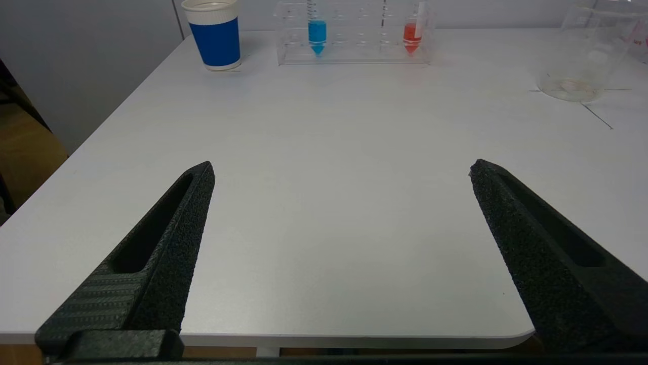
| farther from viewpoint the rack located at [354, 38] vs the point at [567, 231] | rack located at [354, 38] |
| distance between the point at [200, 43] and the rack located at [354, 38] (cm) | 25.0 |
| est. distance the point at [358, 343] to the point at [122, 314] (cm) | 17.3 |
